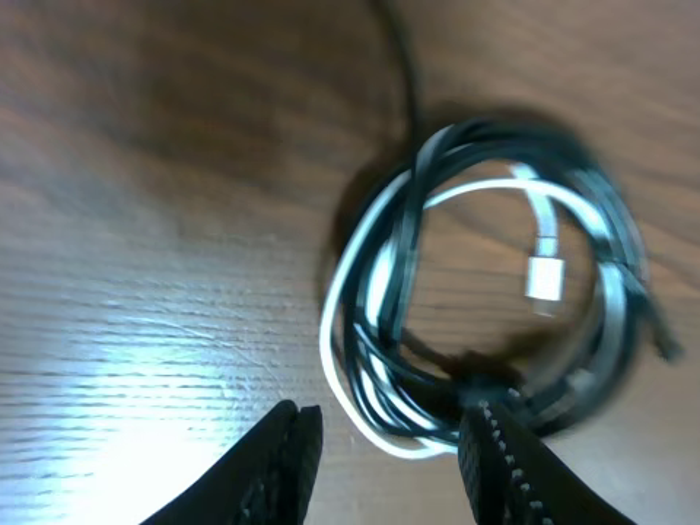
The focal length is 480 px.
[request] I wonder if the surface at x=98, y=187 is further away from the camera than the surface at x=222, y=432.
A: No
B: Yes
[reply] A
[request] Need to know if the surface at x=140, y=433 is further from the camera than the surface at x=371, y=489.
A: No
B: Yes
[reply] A
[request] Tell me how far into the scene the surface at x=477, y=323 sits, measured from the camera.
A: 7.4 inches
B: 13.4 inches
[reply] A
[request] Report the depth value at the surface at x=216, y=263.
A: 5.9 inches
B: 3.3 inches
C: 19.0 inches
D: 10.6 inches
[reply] A
